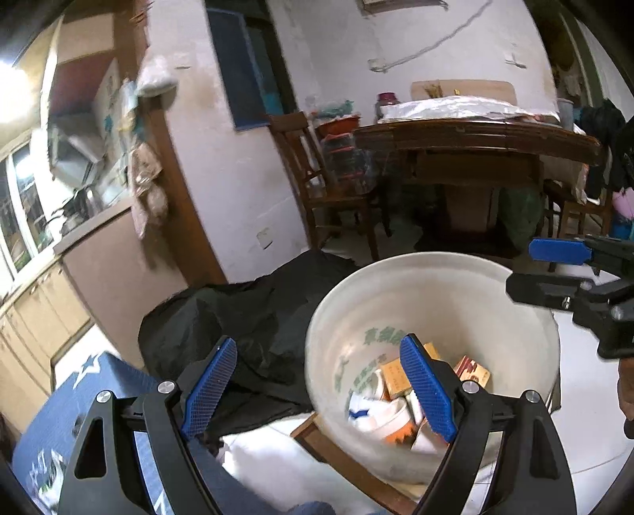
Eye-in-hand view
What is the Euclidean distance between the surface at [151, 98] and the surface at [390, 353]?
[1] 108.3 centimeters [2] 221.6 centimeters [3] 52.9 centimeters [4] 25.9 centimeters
1
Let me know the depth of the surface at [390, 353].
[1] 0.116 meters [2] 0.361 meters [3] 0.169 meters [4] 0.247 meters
2
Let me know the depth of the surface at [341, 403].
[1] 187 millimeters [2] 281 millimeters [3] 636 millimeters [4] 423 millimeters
2
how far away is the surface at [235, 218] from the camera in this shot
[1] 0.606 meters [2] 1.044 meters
2
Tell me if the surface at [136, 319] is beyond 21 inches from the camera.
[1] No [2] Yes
2
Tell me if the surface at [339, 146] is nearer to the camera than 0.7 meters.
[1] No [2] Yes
1
